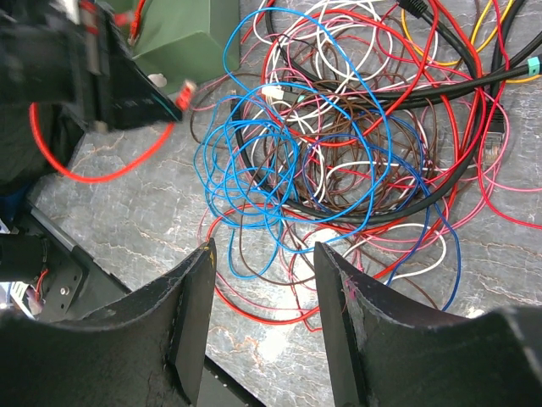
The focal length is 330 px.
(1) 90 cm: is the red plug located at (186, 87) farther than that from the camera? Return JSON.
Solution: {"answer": false}
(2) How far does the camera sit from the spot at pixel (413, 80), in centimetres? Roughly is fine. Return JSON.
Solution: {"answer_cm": 27}
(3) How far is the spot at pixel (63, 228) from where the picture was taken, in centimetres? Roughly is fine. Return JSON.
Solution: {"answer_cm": 46}
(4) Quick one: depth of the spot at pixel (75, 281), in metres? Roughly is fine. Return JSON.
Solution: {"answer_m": 0.42}
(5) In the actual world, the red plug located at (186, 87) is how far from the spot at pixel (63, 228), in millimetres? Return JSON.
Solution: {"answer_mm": 278}
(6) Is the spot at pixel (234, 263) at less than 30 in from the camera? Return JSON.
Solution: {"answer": true}
